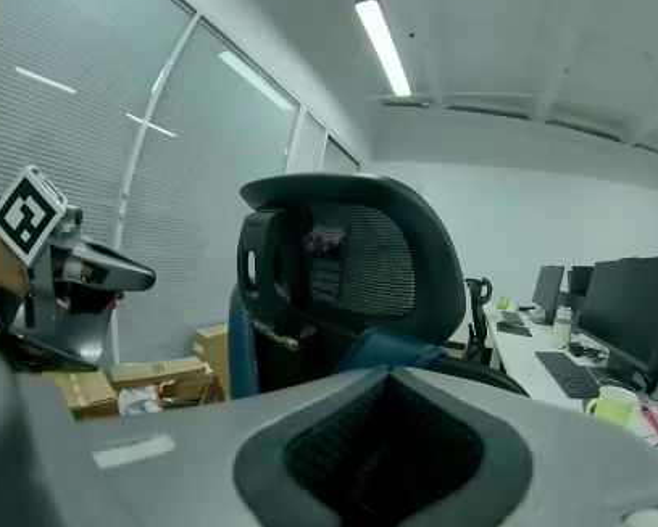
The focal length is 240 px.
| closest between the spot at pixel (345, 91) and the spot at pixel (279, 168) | spot at pixel (279, 168) |
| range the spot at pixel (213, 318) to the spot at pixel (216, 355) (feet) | 1 |
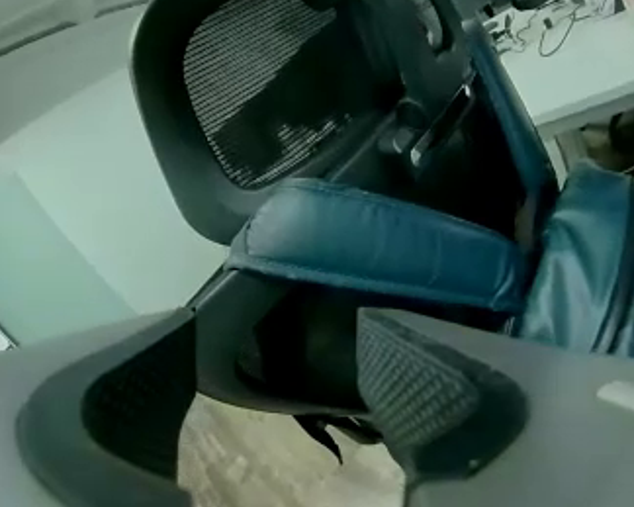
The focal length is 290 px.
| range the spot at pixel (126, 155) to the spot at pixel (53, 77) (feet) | 4 |
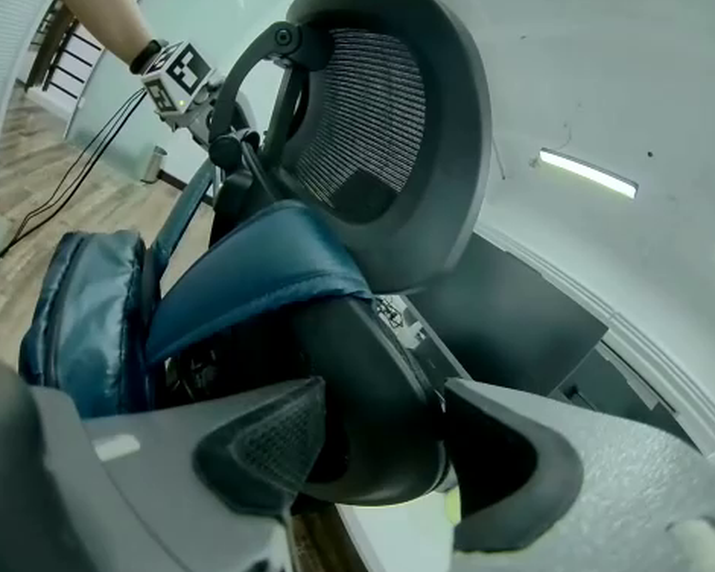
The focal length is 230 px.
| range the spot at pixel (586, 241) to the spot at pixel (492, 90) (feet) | 8 |
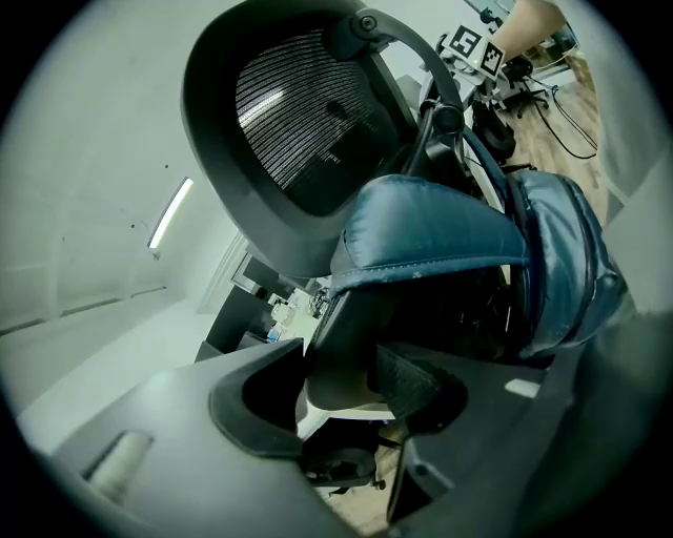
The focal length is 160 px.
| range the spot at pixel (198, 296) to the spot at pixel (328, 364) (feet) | 13 |
